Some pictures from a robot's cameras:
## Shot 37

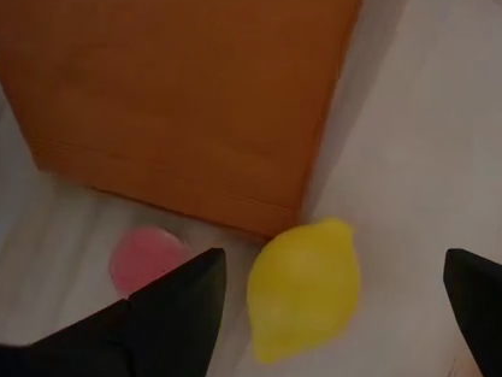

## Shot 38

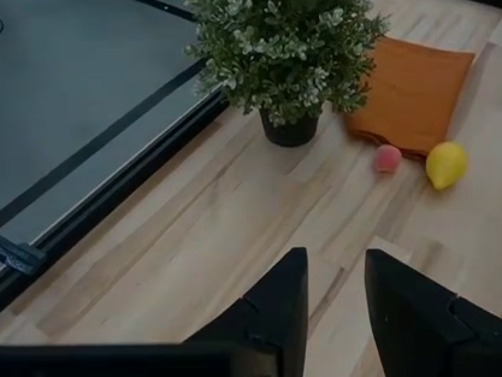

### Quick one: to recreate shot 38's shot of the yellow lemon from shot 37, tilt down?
yes

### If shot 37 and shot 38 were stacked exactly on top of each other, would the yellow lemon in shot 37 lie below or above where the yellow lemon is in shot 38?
below

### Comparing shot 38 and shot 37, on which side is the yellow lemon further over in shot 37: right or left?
left

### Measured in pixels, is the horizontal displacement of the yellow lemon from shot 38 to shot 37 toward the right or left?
left

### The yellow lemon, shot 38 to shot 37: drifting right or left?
left

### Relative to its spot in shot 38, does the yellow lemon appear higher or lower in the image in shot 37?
lower

